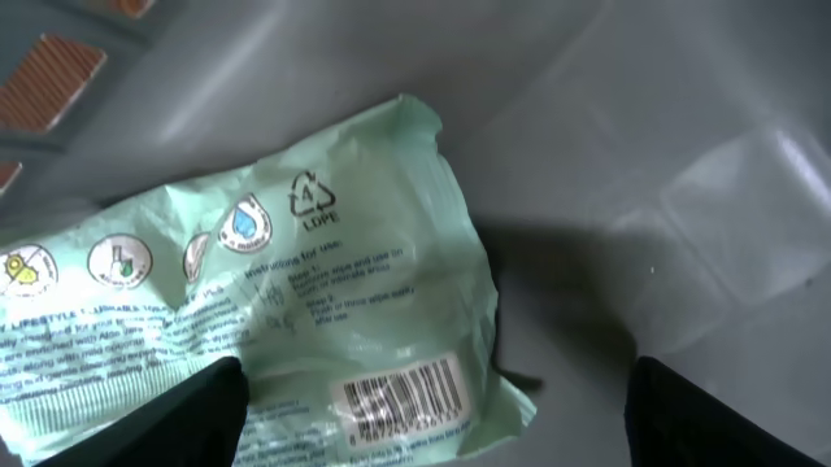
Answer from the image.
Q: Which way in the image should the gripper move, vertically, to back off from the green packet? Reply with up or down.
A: Down.
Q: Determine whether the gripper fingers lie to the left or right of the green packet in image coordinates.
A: Right.
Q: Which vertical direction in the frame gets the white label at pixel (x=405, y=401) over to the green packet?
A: Up.
